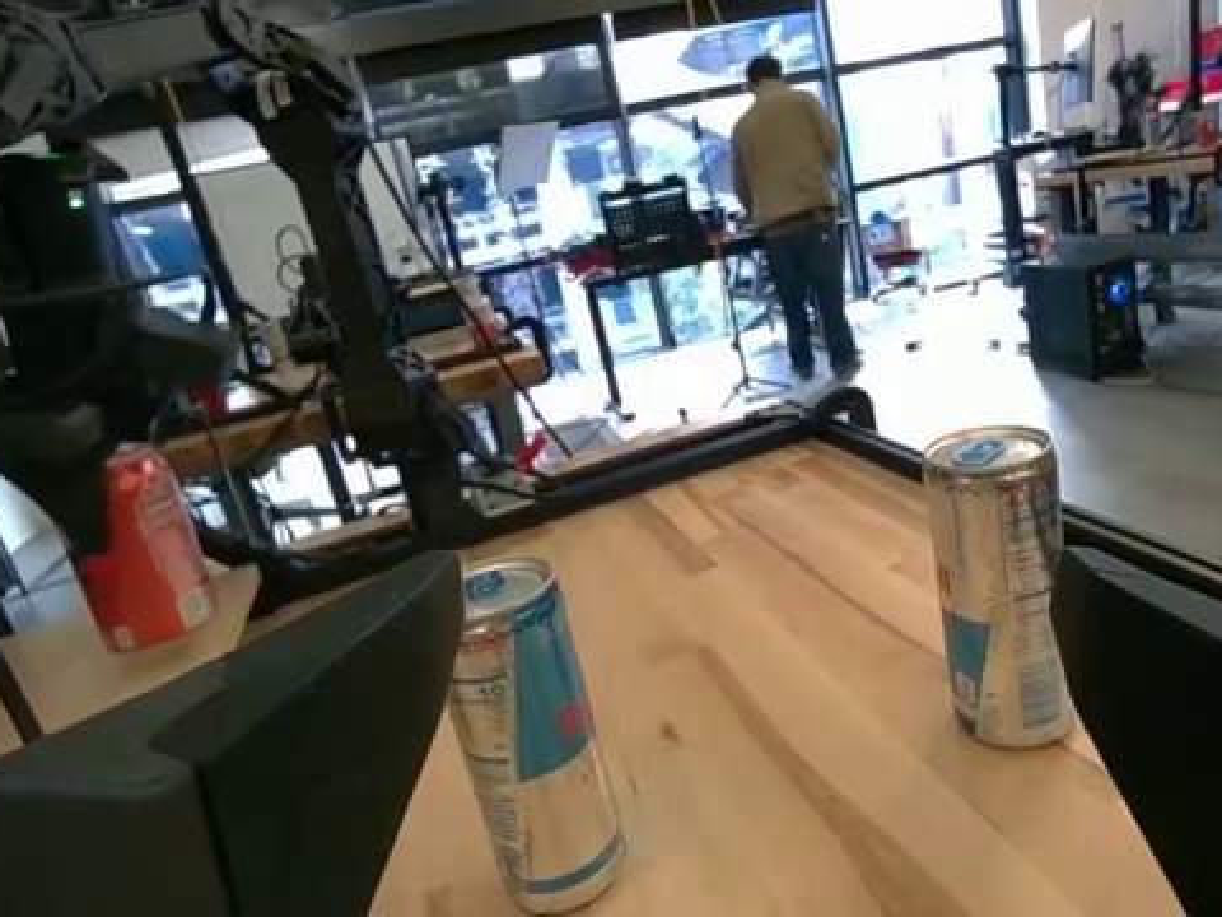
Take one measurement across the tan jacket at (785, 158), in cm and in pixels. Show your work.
Actual size ≈ 52.6 cm
Opposite edges: (785, 85), (785, 217)
Apparent size = 217 - 85 = 132 px
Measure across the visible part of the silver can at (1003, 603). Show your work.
Actual size ≈ 13.8 cm
Opposite edges: (985, 428), (1019, 744)
Apparent size = sqrt((1019 - 985)^2 + (744 - 428)^2) = 318 px
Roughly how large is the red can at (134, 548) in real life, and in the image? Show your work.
Actual size ≈ 11.4 cm
Opposite edges: (107, 465), (166, 641)
Apparent size = sqrt((166 - 107)^2 + (641 - 465)^2) = 186 px
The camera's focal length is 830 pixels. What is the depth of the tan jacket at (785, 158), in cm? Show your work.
Depth = focal length * actual size / apparent size = 830 * 52.6 / 132 = 330.7 cm
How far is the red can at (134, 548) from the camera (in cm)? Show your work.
Depth = focal length * actual size / apparent size = 830 * 11.4 / 186 = 50.9 cm
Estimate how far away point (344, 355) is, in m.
0.686
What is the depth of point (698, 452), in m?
0.816
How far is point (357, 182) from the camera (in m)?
0.668
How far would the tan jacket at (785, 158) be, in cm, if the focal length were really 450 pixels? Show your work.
Depth = focal length * actual size / apparent size = 450 * 52.6 / 132 = 179.3 cm
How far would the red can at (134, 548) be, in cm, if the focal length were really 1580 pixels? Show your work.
Depth = focal length * actual size / apparent size = 1580 * 11.4 / 186 = 96.8 cm
